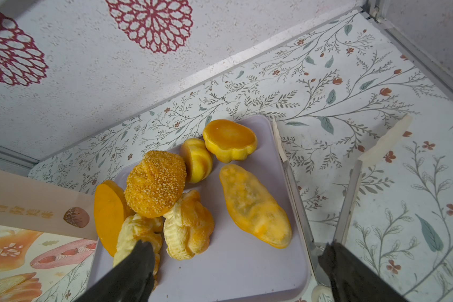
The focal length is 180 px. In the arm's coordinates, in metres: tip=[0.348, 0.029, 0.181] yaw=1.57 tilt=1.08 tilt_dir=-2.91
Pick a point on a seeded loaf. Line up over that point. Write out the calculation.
Seeded loaf: pixel (154, 183)
Spot straight below the gripper: (292, 264)
Error right in the picture ≈ -0.145 m
Error up in the picture ≈ 0.084 m
Picture right, in the arm's axes = (cos(yaw), sin(yaw)) = (cos(1.57), sin(1.57)) = (0.001, 1.000)
Picture up, in the arm's axes = (-sin(yaw), cos(yaw)) = (-1.000, 0.001)
Move = error right · picture right + error up · picture up = -0.145 · (0.001, 1.000) + 0.084 · (-1.000, 0.001) = (-0.084, -0.145) m
Target = tip + move = (0.348, 0.029) + (-0.084, -0.145) = (0.264, -0.116) m
Length of the move = √((-0.084)² + (-0.145)²) = 0.168 m
Lined up before the move (within 0.02 m)? 0.168 ≥ 0.02, so no
